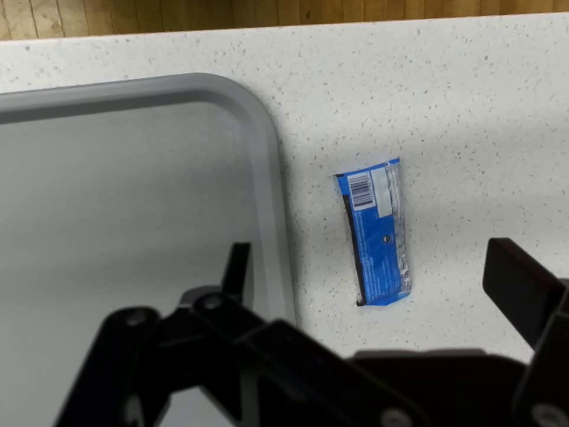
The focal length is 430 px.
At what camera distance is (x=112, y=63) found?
30.3 centimetres

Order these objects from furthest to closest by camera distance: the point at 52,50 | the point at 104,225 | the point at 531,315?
the point at 104,225 > the point at 52,50 > the point at 531,315

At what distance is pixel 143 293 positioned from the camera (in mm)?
358

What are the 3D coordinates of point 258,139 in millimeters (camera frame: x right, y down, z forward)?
(-20, -56, 327)

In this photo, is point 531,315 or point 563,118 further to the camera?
point 563,118

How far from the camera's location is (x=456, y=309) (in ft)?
1.41

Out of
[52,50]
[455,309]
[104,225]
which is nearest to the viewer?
[52,50]

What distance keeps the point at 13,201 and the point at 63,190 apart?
0.04 meters

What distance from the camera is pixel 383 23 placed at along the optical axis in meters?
0.32

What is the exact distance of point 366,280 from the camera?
37.8 cm

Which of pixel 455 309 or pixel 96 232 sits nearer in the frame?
pixel 96 232

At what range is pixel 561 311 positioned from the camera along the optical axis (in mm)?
100

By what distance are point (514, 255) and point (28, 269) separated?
13.13 inches

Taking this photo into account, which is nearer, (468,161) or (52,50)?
(52,50)

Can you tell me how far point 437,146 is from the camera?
370 millimetres

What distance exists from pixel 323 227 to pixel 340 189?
1.52 inches

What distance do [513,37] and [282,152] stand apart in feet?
0.70

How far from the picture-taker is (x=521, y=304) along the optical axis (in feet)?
0.44

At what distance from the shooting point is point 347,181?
1.149ft

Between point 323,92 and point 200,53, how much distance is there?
97 millimetres

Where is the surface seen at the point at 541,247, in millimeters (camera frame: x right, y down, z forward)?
(254, 33, 426)

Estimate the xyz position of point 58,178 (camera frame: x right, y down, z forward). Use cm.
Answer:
(-16.5, -2.5, 31.7)

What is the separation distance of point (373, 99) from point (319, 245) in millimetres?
130
